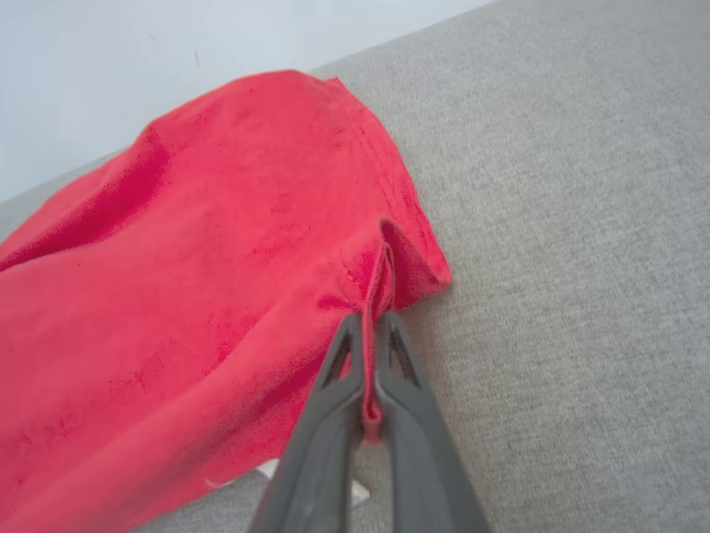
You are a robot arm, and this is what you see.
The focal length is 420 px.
1. Is the garment at (x=181, y=275) nearer the camera than pixel (x=288, y=52) is? Return a boolean.
true
2. What's the distance from my viewpoint to pixel (x=684, y=347)? Use a full sentence.
The distance from the camera to pixel (x=684, y=347) is 13.1 cm.
3. Which of pixel (x=437, y=266) and pixel (x=162, y=273) is the camera farther from? Use a full sentence.
Seen from the camera, of pixel (x=437, y=266) and pixel (x=162, y=273) the further one is pixel (x=162, y=273).
4. depth of pixel (x=216, y=477)
Use a full sentence.
The z-distance from the camera to pixel (x=216, y=477) is 15.1 cm.
5. how far the garment at (x=181, y=275) from pixel (x=288, y=52)
Use a full sentence.
distance from the garment at (x=181, y=275) to pixel (x=288, y=52) is roughly 41.3 cm
6. How far from pixel (x=216, y=477) is pixel (x=577, y=530)? Use a full sentence.
The actual distance between pixel (x=577, y=530) and pixel (x=216, y=477) is close to 12.2 cm.
7. What is the Euclidean distance between pixel (x=684, y=347) and pixel (x=437, y=266)? Use a full sentence.
The Euclidean distance from pixel (x=684, y=347) to pixel (x=437, y=266) measures 9.3 cm.
8. Tell me how far into the scene pixel (x=581, y=475) sits, measured from the camera. Use a full sentence.
From the look of it, pixel (x=581, y=475) is 12.2 cm from the camera.
